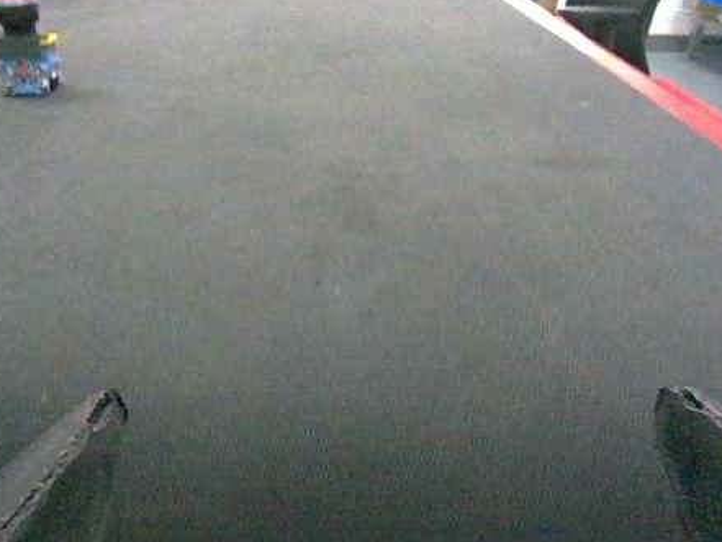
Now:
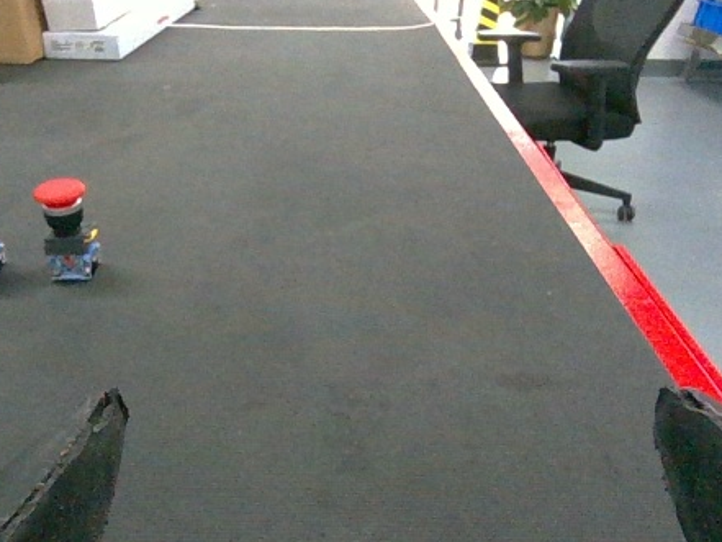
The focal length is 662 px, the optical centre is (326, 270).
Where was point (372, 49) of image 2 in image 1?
out of view
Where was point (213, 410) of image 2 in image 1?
[184, 181]
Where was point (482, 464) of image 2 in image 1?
[520, 223]
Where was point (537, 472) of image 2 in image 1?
[591, 230]
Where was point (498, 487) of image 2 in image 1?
[543, 240]
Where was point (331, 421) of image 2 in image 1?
[330, 190]
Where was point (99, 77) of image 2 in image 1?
out of view
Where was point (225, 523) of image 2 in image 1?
[191, 268]
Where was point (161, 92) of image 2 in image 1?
out of view
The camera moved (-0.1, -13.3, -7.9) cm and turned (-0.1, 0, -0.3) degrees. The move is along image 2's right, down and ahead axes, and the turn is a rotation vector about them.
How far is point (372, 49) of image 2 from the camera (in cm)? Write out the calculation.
Same point in image 1: out of view, so can't triangulate
Estimated depth ≈ 125.4 cm
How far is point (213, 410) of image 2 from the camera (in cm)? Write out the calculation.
Same point in image 1: (184, 181)
Lens distortion: small
Without the rotation = (184, 181) rotated by (0.1, 0, 0.3) degrees = (184, 179)
Shift in y = 179 − 410 = -231 px
Pixels from centre = 179 − 270 = -91 px
Depth = (focal length × move down − pixels from centre × move ahead) / shift = (662 × (-13.3) − (-91) × (-7.9)) / (-231) = (-8804.6 − 718.9) / (-231) = -9523.5 / (-231) = 41.2 cm
